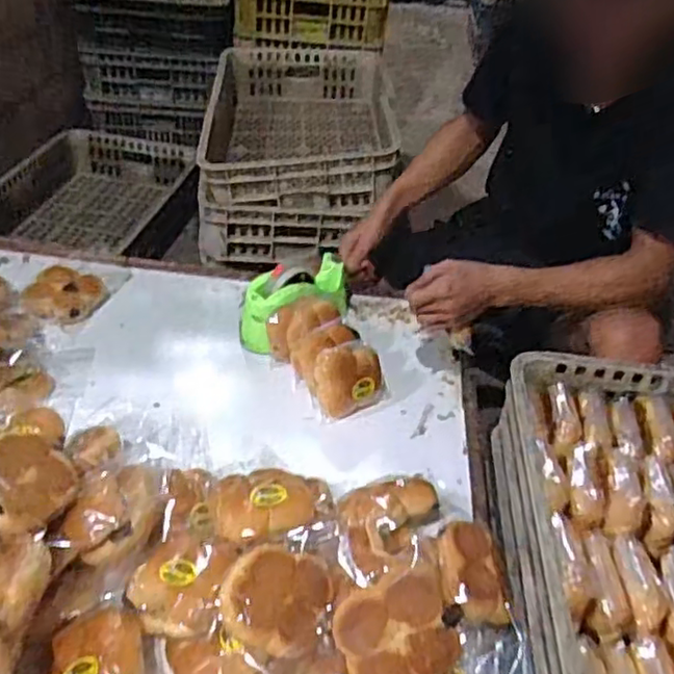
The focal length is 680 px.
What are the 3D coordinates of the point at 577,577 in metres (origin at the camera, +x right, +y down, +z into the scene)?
(0.235, 0.236, 0.663)

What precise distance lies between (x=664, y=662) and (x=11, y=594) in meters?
0.601

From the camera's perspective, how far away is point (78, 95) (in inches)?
69.46

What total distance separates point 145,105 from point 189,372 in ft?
3.393

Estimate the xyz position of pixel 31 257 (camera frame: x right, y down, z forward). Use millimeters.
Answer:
(-558, -145, 1244)

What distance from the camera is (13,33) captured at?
1561mm

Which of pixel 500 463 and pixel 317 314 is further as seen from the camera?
pixel 317 314

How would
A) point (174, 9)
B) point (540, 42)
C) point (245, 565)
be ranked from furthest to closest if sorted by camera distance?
point (174, 9), point (540, 42), point (245, 565)

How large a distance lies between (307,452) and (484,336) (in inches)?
18.11

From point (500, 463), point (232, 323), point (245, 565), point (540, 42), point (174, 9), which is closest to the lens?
point (245, 565)

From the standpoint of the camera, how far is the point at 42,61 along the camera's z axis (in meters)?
1.655

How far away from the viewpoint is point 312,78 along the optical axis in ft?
5.688

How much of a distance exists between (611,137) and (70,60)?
1.353 metres

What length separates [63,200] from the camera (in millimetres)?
1759

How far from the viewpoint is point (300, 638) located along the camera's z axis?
66.2cm

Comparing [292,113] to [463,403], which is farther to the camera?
[292,113]

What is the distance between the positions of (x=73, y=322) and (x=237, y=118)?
2.677 ft

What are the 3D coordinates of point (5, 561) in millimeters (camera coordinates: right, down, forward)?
(-321, 217, 649)

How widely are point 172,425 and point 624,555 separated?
553 mm

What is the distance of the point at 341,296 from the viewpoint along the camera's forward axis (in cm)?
111.7

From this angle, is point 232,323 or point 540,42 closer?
point 540,42

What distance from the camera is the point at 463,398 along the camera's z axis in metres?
1.032

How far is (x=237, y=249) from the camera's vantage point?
1.414m
